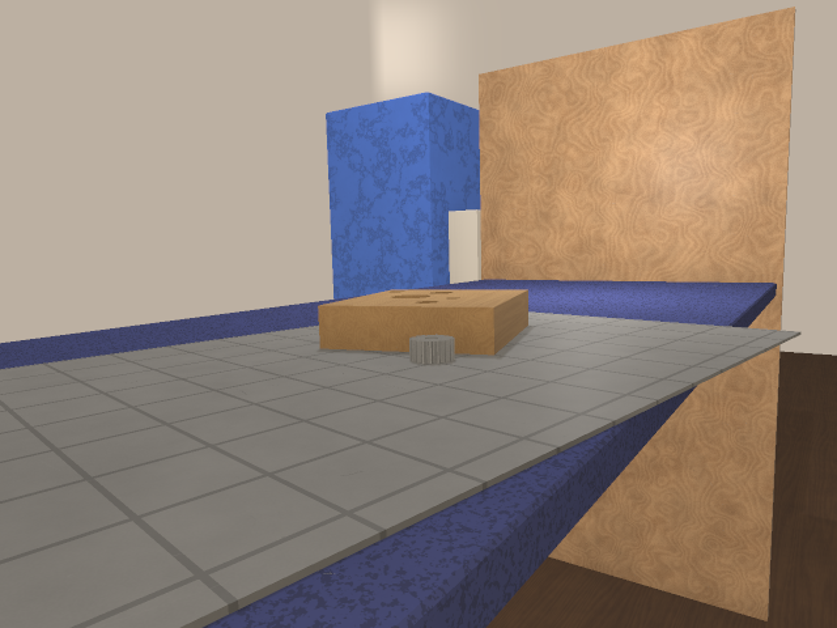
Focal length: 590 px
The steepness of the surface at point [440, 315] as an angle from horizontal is 90 degrees.
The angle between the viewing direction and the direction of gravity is 83 degrees.
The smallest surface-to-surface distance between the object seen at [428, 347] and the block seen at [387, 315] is 0.9 centimeters.
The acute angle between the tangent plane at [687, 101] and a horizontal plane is 90 degrees.
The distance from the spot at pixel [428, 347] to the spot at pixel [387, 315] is 7.0 centimeters.
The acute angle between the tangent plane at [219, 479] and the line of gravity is 90 degrees.
